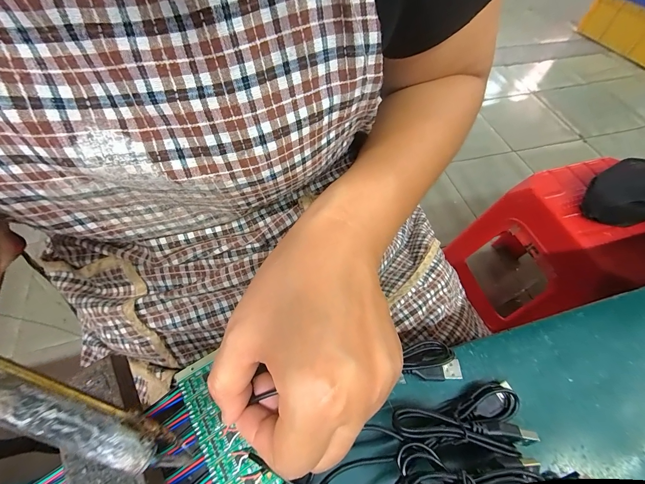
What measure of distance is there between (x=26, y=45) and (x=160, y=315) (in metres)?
0.165

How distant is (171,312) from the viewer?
0.213m

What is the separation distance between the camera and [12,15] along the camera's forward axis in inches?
3.78

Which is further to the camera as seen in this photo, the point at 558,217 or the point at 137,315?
the point at 558,217

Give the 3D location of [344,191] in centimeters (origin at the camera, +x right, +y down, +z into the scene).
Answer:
(1.2, -2.8, 16.1)

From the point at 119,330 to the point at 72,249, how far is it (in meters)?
0.070

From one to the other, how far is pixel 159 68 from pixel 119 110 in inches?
1.00

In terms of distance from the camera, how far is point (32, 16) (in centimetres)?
9.5

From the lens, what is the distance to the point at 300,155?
5.63 inches

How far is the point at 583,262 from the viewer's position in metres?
0.543

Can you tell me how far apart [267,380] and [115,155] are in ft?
0.434

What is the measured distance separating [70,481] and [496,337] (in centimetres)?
26.1

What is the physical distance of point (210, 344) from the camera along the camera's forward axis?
9.09 inches

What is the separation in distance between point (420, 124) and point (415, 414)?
7.39 inches

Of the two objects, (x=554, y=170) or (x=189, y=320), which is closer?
(x=189, y=320)

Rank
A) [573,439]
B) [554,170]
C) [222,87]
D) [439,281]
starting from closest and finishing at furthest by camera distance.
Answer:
[222,87] < [573,439] < [439,281] < [554,170]

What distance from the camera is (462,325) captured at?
11.72 inches

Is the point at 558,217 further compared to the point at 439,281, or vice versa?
the point at 558,217

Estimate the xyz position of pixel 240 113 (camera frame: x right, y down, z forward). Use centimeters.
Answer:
(-3.3, -5.2, 11.8)

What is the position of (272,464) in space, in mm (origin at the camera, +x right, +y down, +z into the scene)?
(-22, 98, 128)

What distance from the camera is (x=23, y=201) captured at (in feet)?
0.443

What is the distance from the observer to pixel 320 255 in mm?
143

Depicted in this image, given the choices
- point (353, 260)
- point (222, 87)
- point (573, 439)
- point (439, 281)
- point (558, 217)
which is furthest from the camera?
point (558, 217)
